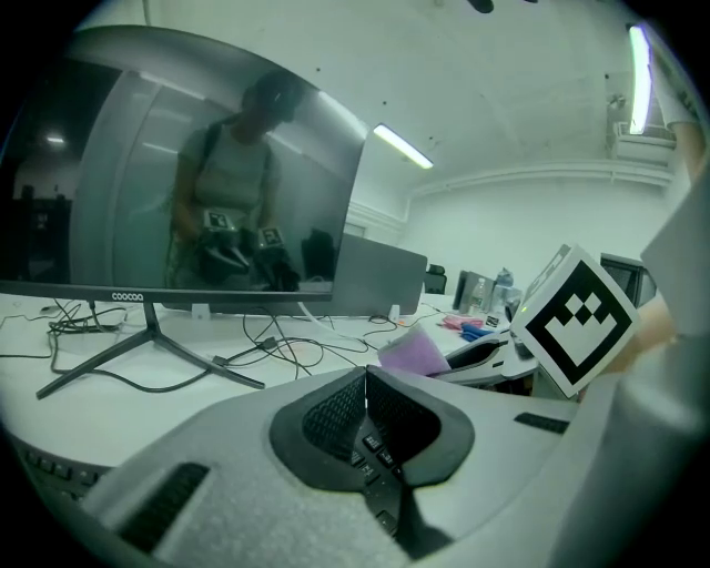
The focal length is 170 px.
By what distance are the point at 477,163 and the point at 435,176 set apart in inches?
38.03

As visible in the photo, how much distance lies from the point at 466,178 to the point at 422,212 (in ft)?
3.87

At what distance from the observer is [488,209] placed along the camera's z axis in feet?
7.86

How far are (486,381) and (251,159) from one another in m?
0.34

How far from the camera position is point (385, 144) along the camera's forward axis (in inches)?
102.05

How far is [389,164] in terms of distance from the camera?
3144 millimetres

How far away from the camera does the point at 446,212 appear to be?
303.2cm

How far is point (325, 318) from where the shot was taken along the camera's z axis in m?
0.46

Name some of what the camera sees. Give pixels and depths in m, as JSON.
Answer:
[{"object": "cloth", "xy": [414, 353], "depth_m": 0.166}]

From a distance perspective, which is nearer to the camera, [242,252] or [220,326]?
[242,252]

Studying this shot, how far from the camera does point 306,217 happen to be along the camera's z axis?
0.806ft

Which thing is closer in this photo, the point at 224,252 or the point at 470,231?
the point at 224,252

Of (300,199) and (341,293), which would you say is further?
(341,293)

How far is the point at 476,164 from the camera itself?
8.262ft

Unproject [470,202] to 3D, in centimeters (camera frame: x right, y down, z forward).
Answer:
(204.6, -153.6, 263.9)

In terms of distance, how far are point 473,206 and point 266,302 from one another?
3559 mm

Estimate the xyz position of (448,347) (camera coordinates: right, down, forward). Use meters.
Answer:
(0.238, 0.174, 0.413)

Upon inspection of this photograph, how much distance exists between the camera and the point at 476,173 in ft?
7.96
